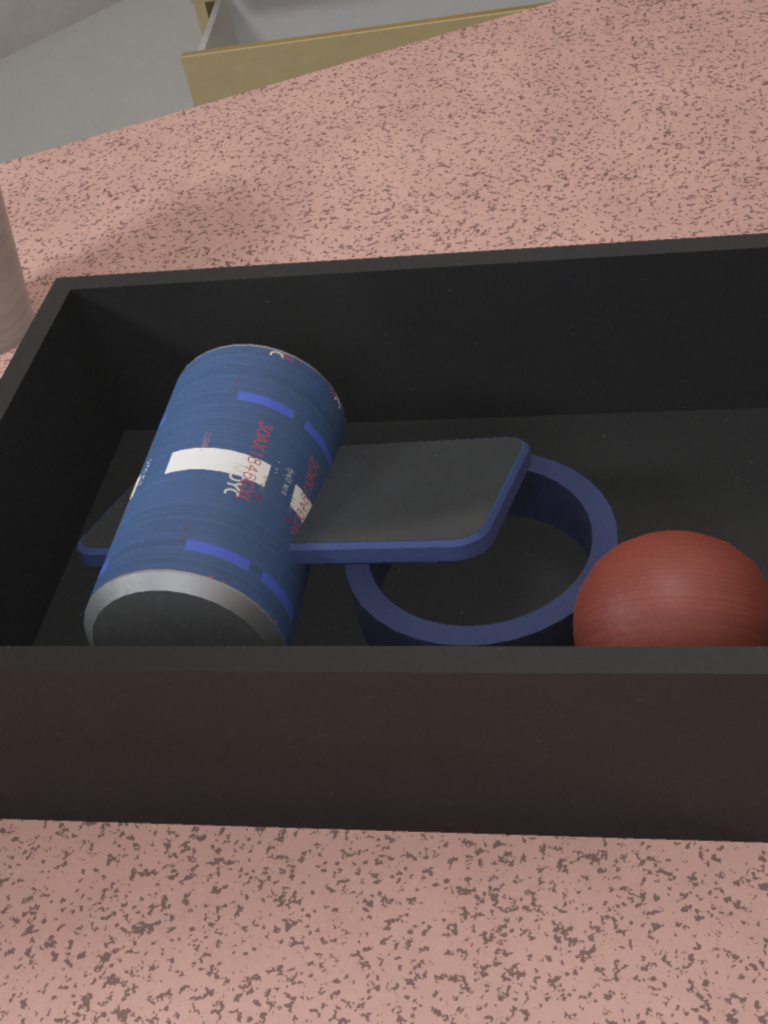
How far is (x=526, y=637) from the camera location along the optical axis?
42.6 centimetres

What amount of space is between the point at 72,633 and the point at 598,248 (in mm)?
235

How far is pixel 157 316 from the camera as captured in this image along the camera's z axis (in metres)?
0.533

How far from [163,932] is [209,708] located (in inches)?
2.85

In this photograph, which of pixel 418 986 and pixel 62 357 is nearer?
pixel 418 986

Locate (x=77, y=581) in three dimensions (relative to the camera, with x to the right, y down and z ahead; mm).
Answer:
(-116, 26, 514)

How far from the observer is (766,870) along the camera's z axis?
38.3cm

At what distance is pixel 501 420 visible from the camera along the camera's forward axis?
1.777ft

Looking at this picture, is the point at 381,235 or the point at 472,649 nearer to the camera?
the point at 472,649

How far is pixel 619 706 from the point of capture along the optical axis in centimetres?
35.7

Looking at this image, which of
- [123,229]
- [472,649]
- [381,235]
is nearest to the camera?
[472,649]

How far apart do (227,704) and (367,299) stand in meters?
0.191

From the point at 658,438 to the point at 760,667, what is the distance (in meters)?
0.189

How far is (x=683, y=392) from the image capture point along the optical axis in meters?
0.522

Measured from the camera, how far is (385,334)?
1.716 ft

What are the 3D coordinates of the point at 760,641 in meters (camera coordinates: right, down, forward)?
(0.107, 0.037, 0.387)

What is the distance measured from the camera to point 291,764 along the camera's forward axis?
15.62 inches
